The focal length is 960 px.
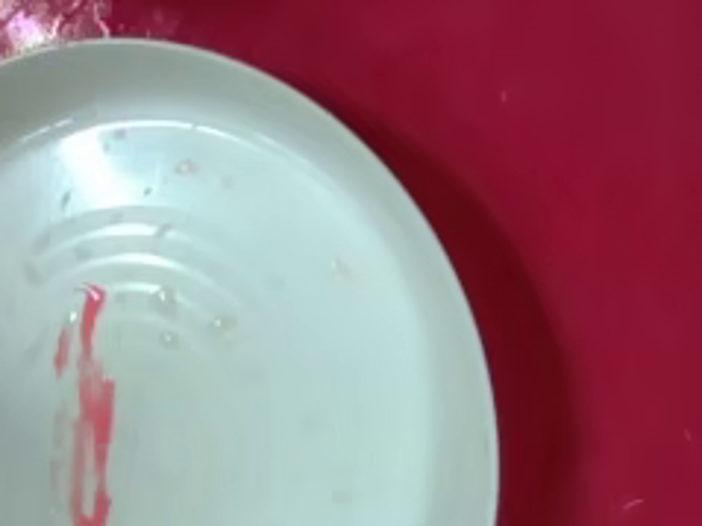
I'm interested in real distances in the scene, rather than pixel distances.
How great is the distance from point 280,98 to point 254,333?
55mm

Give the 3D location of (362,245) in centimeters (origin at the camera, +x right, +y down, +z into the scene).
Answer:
(0.2, -0.4, 21.5)

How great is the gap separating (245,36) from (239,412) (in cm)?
8.9

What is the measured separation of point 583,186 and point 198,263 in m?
0.090

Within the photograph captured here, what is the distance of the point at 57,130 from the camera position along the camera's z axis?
238mm

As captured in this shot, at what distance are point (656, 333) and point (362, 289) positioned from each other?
0.063 metres

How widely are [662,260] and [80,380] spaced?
0.141 metres

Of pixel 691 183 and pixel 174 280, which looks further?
pixel 174 280

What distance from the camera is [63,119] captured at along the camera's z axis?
0.238 m

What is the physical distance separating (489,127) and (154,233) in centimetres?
8.4

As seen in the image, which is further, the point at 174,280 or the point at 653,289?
the point at 174,280

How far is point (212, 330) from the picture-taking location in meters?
0.227

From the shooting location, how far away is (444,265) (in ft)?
0.646

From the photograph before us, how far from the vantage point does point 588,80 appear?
20.5 cm

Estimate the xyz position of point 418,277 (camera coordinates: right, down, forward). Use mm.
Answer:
(14, 3, 206)

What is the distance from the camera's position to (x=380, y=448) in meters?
0.213

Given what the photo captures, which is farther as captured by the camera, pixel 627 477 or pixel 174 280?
pixel 174 280

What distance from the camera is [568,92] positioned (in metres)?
0.206

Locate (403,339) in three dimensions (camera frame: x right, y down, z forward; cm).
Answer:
(1.1, 1.7, 21.1)

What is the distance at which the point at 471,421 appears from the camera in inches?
7.85

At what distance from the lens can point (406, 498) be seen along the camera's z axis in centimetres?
20.9
